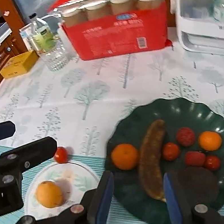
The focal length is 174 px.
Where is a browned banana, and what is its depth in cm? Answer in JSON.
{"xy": [152, 159], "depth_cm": 27.4}
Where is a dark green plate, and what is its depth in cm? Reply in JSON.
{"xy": [194, 111], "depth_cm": 32.7}
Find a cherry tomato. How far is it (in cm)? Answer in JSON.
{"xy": [60, 155], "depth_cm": 32.3}
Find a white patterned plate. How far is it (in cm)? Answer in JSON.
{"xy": [86, 173], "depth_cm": 32.0}
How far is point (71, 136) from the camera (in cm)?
37.0
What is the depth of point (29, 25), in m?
0.545
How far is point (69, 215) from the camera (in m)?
0.069
